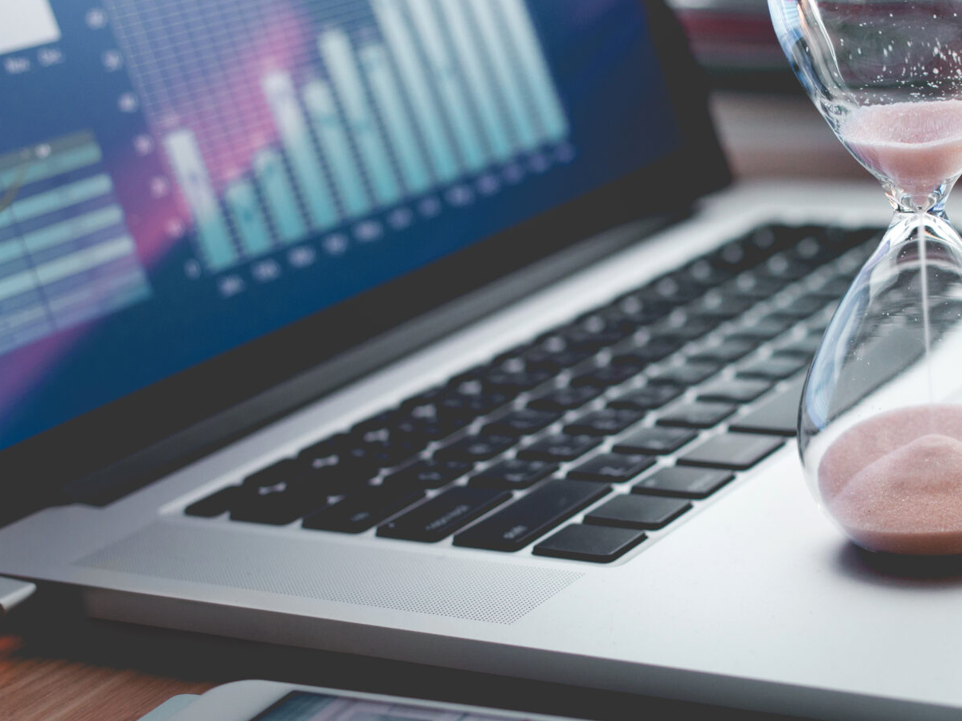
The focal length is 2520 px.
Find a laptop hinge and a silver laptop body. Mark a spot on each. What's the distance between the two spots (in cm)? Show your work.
Laptop hinge: pixel (357, 363), depth ≈ 68.8 cm
Silver laptop body: pixel (777, 585), depth ≈ 53.3 cm
Difference in the image plane ≈ 11.9 cm
Depth difference = 68.8 - 53.3 = 15.5 cm
Total distance = √(difference in the image plane² + depth difference²) = √(11.9² + 15.5²) = 19.5 cm
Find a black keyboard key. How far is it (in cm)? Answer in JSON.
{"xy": [531, 516], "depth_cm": 57.0}
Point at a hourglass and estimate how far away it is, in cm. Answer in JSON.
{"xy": [918, 115], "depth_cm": 52.0}
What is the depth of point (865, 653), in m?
0.503
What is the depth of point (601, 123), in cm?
78.9
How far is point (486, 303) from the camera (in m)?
0.728
